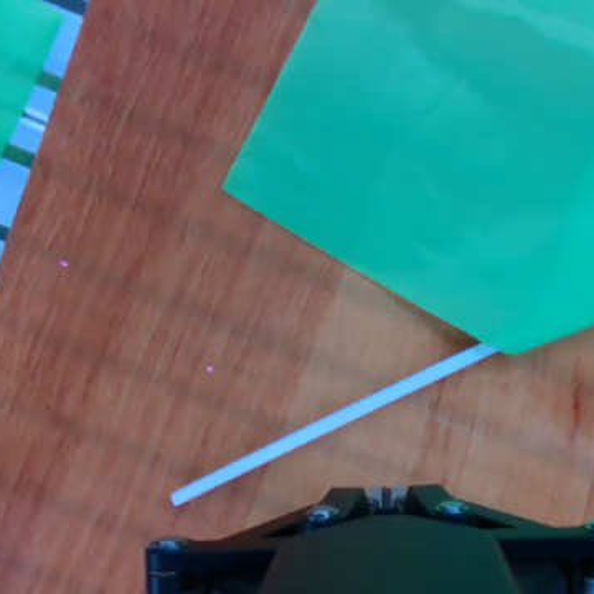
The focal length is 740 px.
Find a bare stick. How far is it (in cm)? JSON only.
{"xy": [329, 424], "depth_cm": 38.2}
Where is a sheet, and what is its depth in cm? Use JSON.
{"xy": [583, 165], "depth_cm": 36.4}
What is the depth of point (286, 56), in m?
0.369
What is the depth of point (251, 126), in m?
0.372
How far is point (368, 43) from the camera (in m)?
0.367
